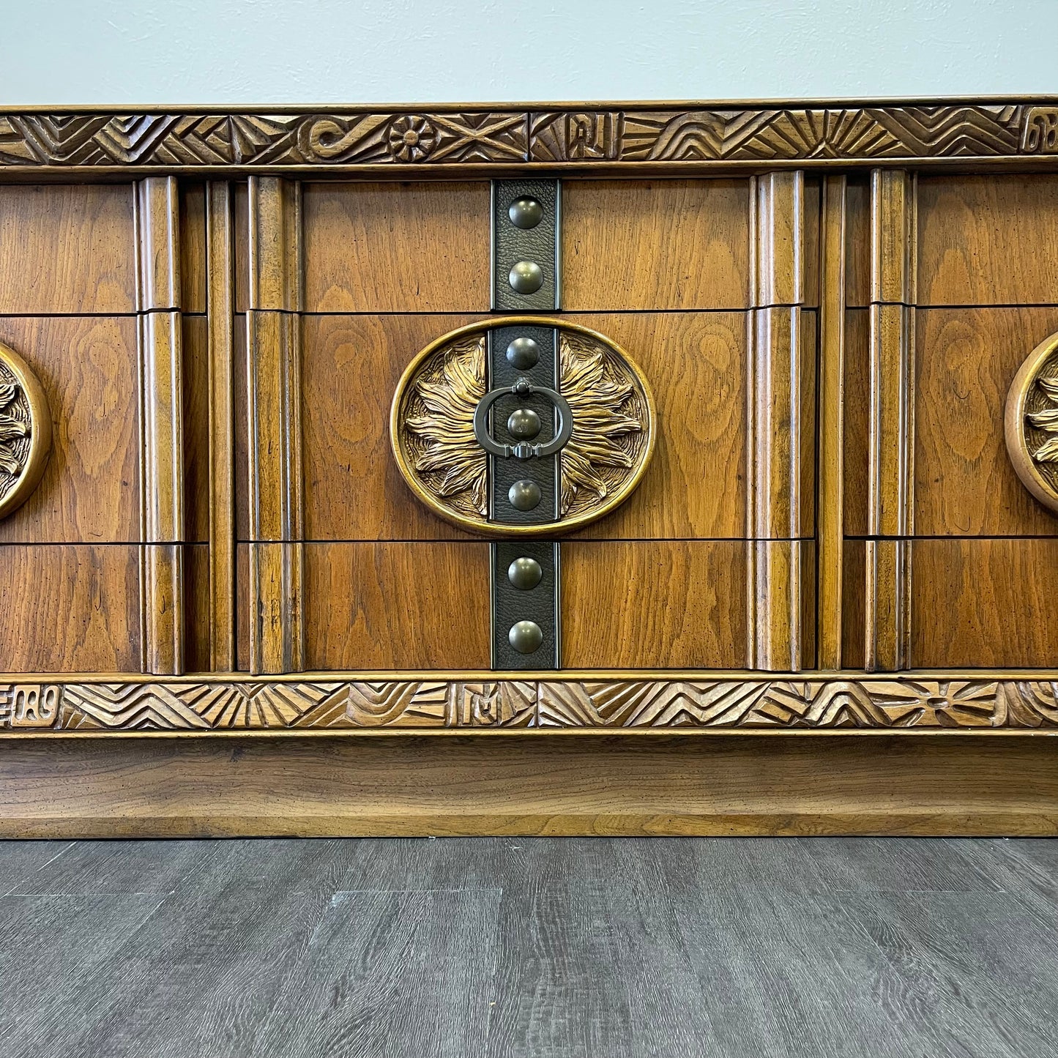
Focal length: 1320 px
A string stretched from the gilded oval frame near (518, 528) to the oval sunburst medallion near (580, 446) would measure 0.1 m.
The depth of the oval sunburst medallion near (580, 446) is 1.4 m.
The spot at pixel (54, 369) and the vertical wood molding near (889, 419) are 0.9 m apart.
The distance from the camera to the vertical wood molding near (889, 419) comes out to 1.3 m.
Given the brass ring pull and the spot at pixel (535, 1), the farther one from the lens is the spot at pixel (535, 1).
